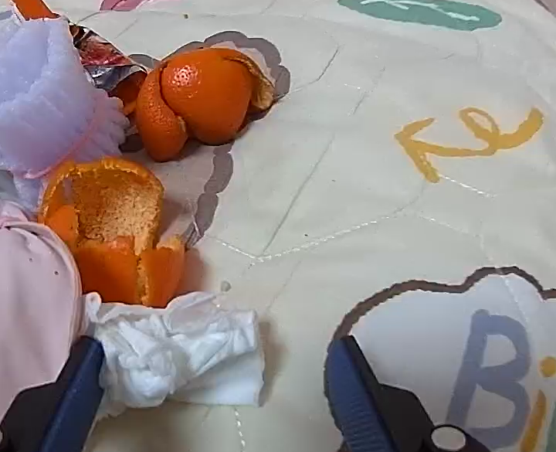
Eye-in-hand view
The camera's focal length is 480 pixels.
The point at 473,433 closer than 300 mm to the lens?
Yes
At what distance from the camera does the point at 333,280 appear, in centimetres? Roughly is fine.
16 cm
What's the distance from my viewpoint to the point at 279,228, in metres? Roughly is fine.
0.17 m
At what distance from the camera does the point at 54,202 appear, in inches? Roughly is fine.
6 in
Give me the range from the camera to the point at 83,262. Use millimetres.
134 mm
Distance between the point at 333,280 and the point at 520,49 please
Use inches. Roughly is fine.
8 in
